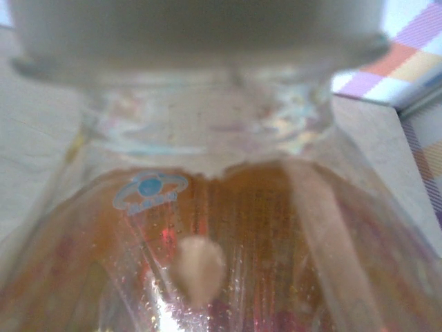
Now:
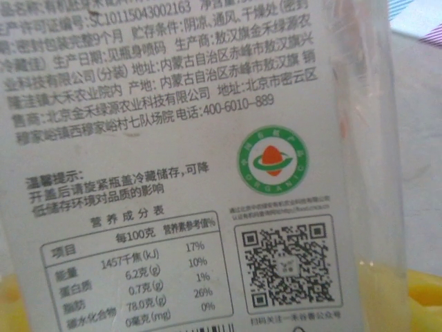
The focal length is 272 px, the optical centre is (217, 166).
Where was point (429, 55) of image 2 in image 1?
[342, 105]
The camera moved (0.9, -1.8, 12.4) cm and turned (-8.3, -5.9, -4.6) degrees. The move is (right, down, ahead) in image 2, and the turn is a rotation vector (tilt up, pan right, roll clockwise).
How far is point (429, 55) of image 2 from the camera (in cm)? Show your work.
In image 1: (342, 105)
Lens distortion: small
With the camera's turn undone = (342, 105) rotated by (8.3, 5.9, 4.6) degrees = (391, 70)
Parallax in x = 391 - 429 = -38 px
Pixels from centre = 391 - 217 = 174 px
Depth = (focal length * move right - pixels from centre * move ahead) / parallax = (272 * 0.9 - 174 * 12.4) / (-38) = (244.8 - 2157.6) / (-38) = -1912.8 / (-38) = 50.3 cm
